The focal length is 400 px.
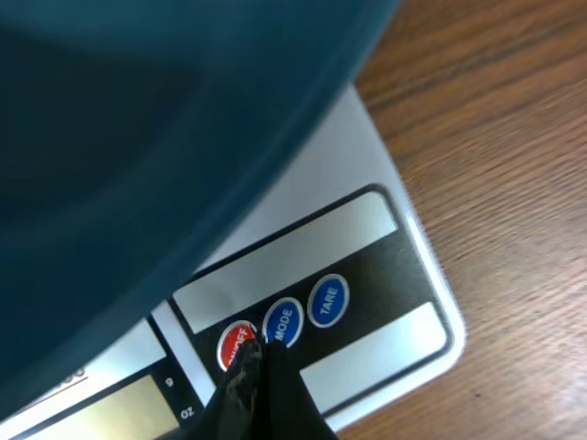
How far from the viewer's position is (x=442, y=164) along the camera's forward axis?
139 mm

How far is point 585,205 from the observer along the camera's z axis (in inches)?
5.63

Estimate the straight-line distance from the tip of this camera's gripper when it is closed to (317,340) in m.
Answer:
0.02

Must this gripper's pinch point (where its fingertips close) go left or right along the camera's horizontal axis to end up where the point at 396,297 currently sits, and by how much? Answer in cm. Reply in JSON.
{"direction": "right", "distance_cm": 3.6}

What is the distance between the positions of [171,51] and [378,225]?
0.07 meters

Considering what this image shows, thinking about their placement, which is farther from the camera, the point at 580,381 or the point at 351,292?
the point at 580,381

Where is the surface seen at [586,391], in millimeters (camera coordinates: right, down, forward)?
(100, 59, 140)

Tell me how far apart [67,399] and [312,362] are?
0.07m

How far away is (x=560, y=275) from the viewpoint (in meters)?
0.14

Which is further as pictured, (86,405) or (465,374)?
(465,374)

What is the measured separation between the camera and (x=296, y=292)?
0.368 feet

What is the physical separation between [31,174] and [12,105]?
0.059 feet

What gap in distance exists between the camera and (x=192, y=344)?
109 mm

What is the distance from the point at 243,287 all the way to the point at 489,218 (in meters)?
0.09

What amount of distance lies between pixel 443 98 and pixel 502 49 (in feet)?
0.09

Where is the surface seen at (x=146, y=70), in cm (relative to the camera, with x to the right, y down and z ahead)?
(-3.9, -4.0, 10.2)

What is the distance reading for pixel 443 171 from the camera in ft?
0.46

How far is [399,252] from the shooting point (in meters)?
0.12

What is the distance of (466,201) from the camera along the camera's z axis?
139mm

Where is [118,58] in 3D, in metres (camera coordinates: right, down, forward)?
(-0.046, -0.043, 0.101)

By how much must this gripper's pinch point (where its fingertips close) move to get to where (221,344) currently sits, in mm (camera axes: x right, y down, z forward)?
(-14, 1, 15)

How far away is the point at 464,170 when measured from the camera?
0.14 metres

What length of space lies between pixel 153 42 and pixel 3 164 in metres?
0.05

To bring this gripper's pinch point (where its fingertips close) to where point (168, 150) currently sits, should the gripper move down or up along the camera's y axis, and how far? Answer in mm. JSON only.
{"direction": "up", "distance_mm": 52}

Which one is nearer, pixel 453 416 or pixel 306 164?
pixel 306 164
